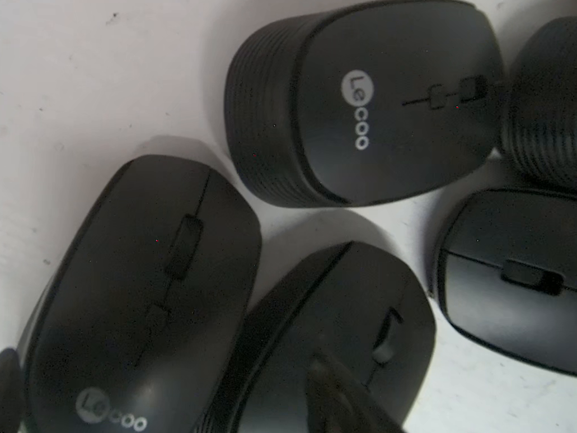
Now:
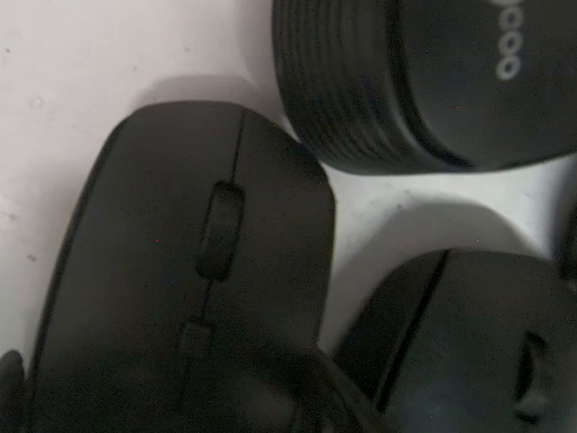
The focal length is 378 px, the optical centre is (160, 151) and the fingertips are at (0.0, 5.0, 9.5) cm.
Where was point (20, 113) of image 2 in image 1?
[46, 155]
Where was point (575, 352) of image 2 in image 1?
[420, 323]
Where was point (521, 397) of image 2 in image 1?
[376, 348]
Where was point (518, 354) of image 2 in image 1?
[381, 321]
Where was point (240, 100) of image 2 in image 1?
[203, 159]
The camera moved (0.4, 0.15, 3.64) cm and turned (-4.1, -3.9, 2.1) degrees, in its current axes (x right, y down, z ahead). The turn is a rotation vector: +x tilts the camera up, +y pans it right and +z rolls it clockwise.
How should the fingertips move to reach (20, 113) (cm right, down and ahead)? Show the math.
Same point in image 1: (46, 155)
Lens distortion: small
Without the rotation = (46, 155) rotated by (4.1, 3.9, -2.1) degrees = (73, 132)
Parallax in x = 73 − 20 = 53 px
Pixels from centre = 73 − 160 = -87 px
Depth = (focal length × move right − pixels from centre × move ahead) ÷ parallax = (378 × 0.4 − (-87) × 3.64) ÷ 53 = (151.2 − (-316.68)) ÷ 53 = 467.88 ÷ 53 = 8.8 cm
Right of the camera = (x − centre x) × depth ÷ focal length = (20 − 160) × 8.8 ÷ 378 = -3.3 cm
Down from the camera = (y − centre y) × depth ÷ focal length = (113 − 151) × 8.8 ÷ 378 = -0.9 cm
Offset = (right, down, depth) − fingertips = (-3.3, -0.9, 8.8) − (0.0, 5.0, 9.5) = (-3.3, -5.9, -0.7) cm
If I closed now, would that point be between the fingertips? no
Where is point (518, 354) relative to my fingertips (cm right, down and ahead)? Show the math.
Same point in image 1: (381, 321)
Lens distortion: small
Without the rotation = (381, 321) rotated by (4.1, 3.9, -2.1) degrees = (416, 287)
Parallax in x = 416 − 518 = -102 px
Pixels from centre = 416 − 160 = 256 px
Depth = (focal length × move right − pixels from centre × move ahead) ÷ parallax = (378 × 0.4 − 256 × 3.64) ÷ (-102) = (151.2 − 931.84) ÷ (-102) = -780.64 ÷ (-102) = 7.7 cm
Right of the camera ≈ 7.3 cm
Down from the camera ≈ 3.9 cm
Offset = (right, down, depth) − fingertips = (7.3, 3.9, 7.7) − (0.0, 5.0, 9.5) = (7.3, -1.1, -1.8) cm
If I closed now, would that point be between the fingertips? no
